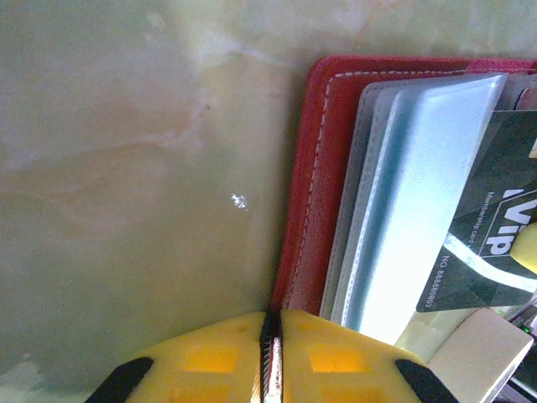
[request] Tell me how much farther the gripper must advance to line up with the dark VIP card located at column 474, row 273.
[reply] 0.035 m
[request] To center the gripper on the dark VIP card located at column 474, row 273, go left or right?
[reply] right
